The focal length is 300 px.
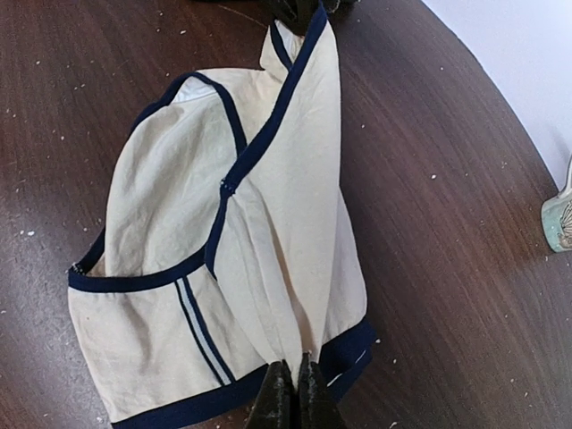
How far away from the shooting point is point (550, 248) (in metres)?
0.30

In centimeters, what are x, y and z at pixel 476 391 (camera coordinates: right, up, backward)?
(16.4, -15.8, -19.9)

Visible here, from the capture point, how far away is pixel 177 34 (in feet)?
0.69

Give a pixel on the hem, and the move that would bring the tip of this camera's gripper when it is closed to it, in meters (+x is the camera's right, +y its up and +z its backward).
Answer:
(242, 391), offset (-0.028, -0.042, -0.051)

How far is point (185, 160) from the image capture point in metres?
0.17

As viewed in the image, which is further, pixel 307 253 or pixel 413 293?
pixel 413 293

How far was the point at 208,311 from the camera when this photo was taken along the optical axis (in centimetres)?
15.2

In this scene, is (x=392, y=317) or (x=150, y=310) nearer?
(x=150, y=310)

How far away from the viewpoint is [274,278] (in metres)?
0.15

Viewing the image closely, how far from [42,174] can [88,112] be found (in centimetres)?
5.3

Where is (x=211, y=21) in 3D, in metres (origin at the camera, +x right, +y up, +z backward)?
(-0.070, 0.169, -0.226)

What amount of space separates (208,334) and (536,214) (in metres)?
0.41

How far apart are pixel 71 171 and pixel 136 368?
12.4cm

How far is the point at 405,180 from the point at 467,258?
92 mm

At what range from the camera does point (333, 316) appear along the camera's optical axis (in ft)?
0.56

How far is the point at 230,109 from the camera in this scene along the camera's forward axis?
190mm

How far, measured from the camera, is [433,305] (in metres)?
0.21

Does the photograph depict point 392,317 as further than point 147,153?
Yes
